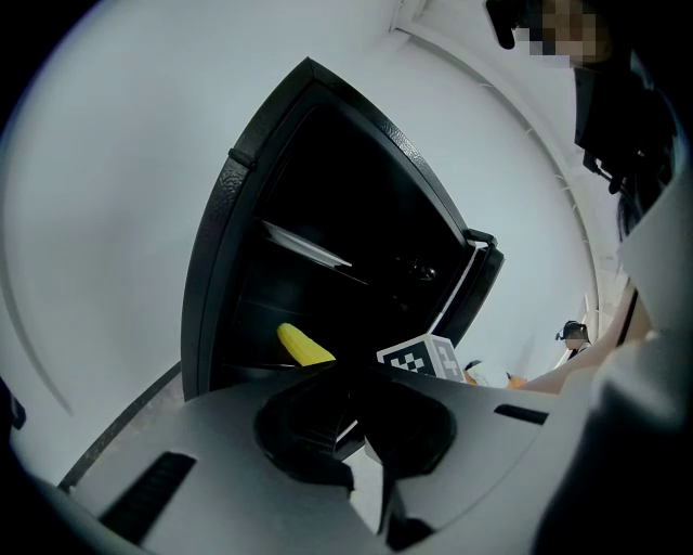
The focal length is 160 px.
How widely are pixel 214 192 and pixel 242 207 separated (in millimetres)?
23

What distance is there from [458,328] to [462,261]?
0.126 metres

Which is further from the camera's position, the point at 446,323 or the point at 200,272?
the point at 446,323

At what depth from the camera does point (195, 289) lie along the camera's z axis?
10.5 cm

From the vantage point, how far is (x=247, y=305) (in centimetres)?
42.0

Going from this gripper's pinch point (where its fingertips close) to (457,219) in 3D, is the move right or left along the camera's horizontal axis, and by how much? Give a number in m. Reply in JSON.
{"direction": "right", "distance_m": 0.166}

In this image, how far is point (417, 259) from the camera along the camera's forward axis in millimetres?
298

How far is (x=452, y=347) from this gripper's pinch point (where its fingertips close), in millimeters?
144

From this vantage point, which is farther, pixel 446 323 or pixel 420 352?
pixel 446 323

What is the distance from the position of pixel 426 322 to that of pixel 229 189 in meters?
0.348

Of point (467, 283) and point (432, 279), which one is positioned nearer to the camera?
point (467, 283)

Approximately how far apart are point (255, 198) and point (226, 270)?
6.0 cm

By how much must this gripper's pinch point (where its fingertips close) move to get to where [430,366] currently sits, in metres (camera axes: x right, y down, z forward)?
(0.075, 0.035, 0.030)

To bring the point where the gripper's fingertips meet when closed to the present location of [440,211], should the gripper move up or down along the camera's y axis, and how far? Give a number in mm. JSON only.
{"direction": "up", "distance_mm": 144}

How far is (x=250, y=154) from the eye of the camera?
0.295 feet

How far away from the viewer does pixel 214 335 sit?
0.413 ft

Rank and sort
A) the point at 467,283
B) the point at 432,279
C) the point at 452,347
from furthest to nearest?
the point at 432,279
the point at 467,283
the point at 452,347

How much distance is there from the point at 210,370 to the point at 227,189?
181 millimetres

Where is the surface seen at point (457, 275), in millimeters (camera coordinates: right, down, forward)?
(208, -4, 273)

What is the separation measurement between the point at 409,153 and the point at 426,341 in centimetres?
20.2

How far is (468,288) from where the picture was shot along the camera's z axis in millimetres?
253

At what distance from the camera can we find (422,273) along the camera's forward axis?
0.303 metres

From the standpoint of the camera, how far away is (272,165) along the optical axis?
10.1 cm

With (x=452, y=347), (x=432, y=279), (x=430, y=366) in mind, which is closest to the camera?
(x=430, y=366)

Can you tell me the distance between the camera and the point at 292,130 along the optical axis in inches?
3.77

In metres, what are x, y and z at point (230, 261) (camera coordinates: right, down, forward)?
(-0.091, -0.013, 0.112)

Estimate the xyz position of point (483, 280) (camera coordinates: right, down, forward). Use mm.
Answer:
(247, 4, 246)
